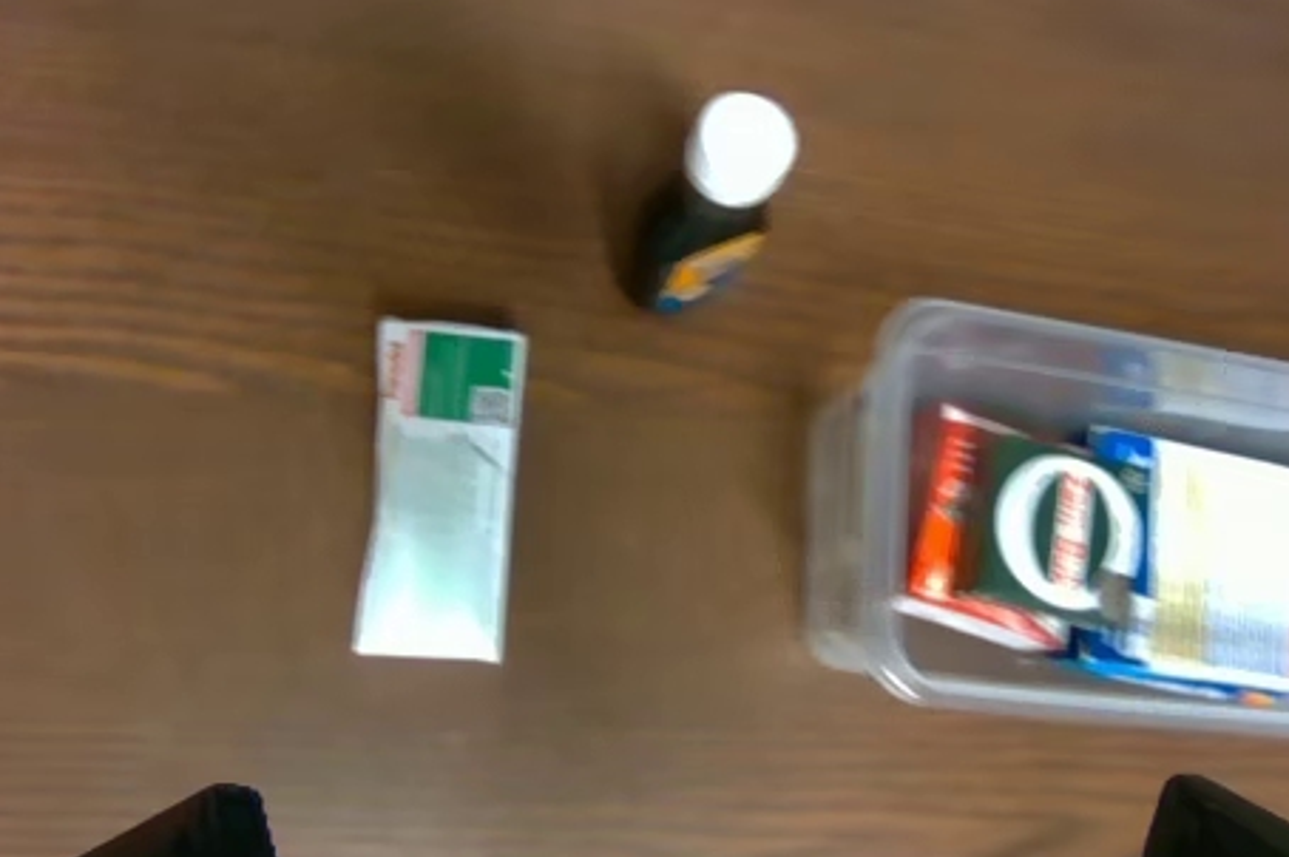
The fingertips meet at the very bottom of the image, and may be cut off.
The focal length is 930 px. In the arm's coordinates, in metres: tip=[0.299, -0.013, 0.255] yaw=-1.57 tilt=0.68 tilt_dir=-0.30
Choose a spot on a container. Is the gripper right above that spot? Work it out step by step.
Container: pixel (1057, 376)
Going straight down, the gripper lands at: (518, 718)
Gap right in the picture ≈ 0.195 m
Gap up in the picture ≈ 0.132 m
Picture right, in the arm's axes = (cos(yaw), sin(yaw)) = (cos(-1.57), sin(-1.57)) = (0.001, -1.000)
Picture up, in the arm's axes = (-sin(yaw), cos(yaw)) = (1.000, 0.001)
Move = gap right × picture right + gap up × picture up = 0.195 × (0.001, -1.000) + 0.132 × (1.000, 0.001) = (0.132, -0.195) m
Target = tip + move = (0.299, -0.013) + (0.132, -0.195) = (0.431, -0.208) m
Length of the move = √(0.132² + (-0.195)²) = 0.235 m
Lined up (within 0.02 m)? 0.235 ≥ 0.02, so no
